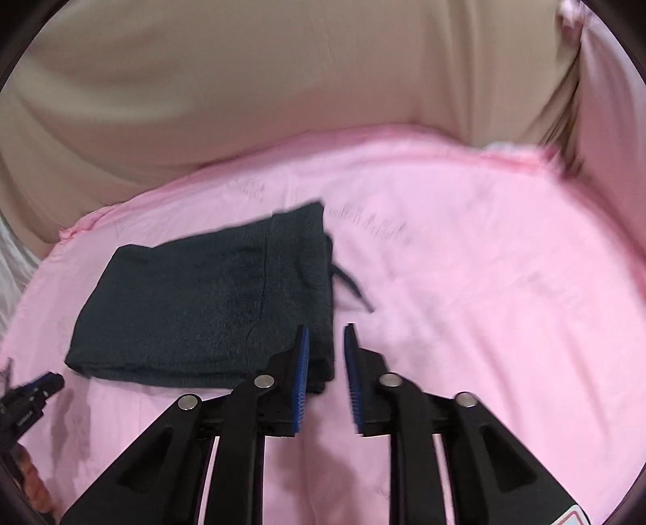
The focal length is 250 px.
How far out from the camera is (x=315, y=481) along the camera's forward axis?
13.3 cm

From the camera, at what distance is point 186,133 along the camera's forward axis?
30.7 centimetres

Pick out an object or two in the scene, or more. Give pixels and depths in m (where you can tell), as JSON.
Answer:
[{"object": "pants", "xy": [202, 299]}, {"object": "drawstring", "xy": [353, 288], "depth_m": 0.253}]

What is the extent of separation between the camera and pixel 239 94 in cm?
26.9

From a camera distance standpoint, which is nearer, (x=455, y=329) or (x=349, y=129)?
(x=455, y=329)

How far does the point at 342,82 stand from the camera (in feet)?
0.904

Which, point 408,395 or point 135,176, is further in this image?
point 135,176

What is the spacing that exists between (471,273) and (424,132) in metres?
0.273

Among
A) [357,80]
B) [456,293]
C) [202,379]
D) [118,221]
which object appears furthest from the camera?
[118,221]

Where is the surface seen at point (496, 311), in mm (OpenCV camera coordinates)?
(175, 42, 211)

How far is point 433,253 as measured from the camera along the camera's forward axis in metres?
0.273

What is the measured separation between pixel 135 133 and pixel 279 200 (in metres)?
0.290

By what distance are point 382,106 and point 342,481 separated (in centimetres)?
44.9

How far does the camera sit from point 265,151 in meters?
0.392

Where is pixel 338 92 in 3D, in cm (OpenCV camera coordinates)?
(1.9, -25.5, 29.0)

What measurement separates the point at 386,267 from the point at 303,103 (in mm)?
259

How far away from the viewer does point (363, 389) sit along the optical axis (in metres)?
0.076

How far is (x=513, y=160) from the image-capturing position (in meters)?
0.338
